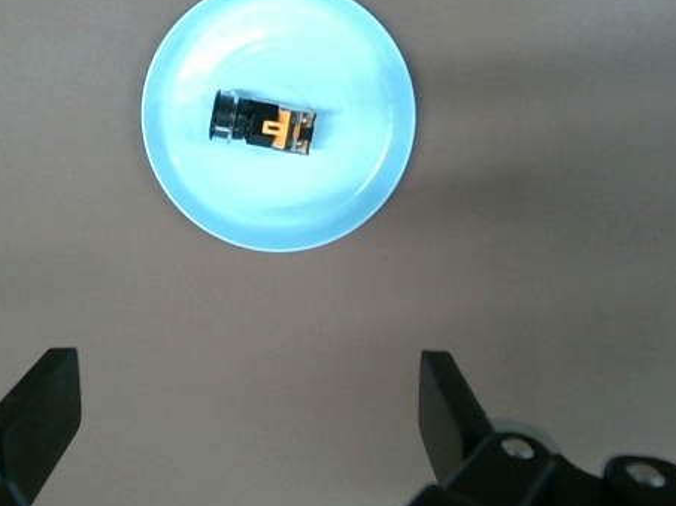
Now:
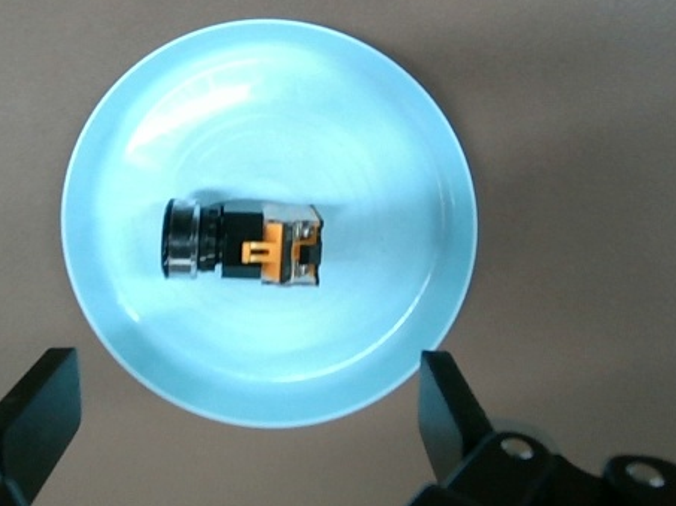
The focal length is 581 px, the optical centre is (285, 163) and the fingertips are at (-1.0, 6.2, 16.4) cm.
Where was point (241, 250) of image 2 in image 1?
[262, 125]
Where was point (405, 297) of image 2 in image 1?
[361, 178]
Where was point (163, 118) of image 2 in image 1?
[217, 38]
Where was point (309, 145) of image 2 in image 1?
[313, 68]
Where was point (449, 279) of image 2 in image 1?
[390, 169]
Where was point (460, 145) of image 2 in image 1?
[411, 81]
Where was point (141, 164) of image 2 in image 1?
[198, 67]
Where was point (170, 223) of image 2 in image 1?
[219, 103]
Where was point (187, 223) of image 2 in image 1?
[230, 104]
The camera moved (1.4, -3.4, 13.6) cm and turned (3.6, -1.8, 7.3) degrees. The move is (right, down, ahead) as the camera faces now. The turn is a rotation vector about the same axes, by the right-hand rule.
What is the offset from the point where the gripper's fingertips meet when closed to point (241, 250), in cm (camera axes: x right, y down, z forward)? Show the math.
In image 1: (262, 125)
Lens distortion: small
Corrected for the turn = (262, 125) rotated by (-3.6, 1.8, -7.3) degrees = (278, 164)
Disparity in y = 164 - 250 = -86 px
Pixels from centre = 164 - 163 = 1 px
Depth = (focal length * move down - pixels from centre * move ahead) / disparity = (581 * (-3.4) - 1 * 13.6) / (-86) = (-1975.4 - 13.6) / (-86) = -1989 / (-86) = 23.1 cm
Right of the camera = (x - centre x) * depth / focal length = (241 - 285) * 23.1 / 581 = -1.7 cm
Down from the camera = (y - centre y) * depth / focal length = (250 - 163) * 23.1 / 581 = 3.5 cm
From the fingertips = (right, down, depth) - fingertips = (-1.7, 3.5, 23.1) - (-1.0, 6.2, 16.4) = (-0.7, -2.7, 6.7) cm
Would the fingertips close on that exact spot? no
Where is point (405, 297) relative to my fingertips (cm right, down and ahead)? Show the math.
In image 1: (361, 178)
Lens distortion: small
Corrected for the turn = (361, 178) rotated by (-3.6, 1.8, -7.3) degrees = (384, 204)
Disparity in y = 204 - 297 = -93 px
Pixels from centre = 204 - 163 = 41 px
Depth = (focal length * move down - pixels from centre * move ahead) / disparity = (581 * (-3.4) - 41 * 13.6) / (-93) = (-1975.4 - 557.6) / (-93) = -2533 / (-93) = 27.2 cm
Right of the camera = (x - centre x) * depth / focal length = (405 - 285) * 27.2 / 581 = 5.6 cm
Down from the camera = (y - centre y) * depth / focal length = (297 - 163) * 27.2 / 581 = 6.3 cm
From the fingertips = (right, down, depth) - fingertips = (5.6, 6.3, 27.2) - (-1.0, 6.2, 16.4) = (6.6, 0.1, 10.8) cm
Would the fingertips close on that exact spot? no
